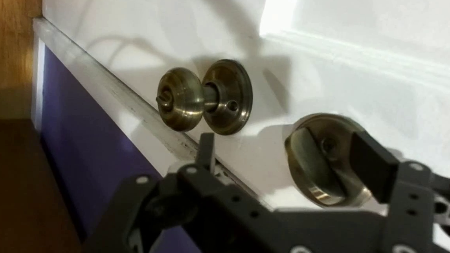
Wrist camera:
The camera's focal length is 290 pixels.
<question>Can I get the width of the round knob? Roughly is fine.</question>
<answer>0.04 m.</answer>
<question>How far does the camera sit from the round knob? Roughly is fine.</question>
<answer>0.22 m.</answer>
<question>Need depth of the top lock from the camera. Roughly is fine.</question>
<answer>0.18 m.</answer>
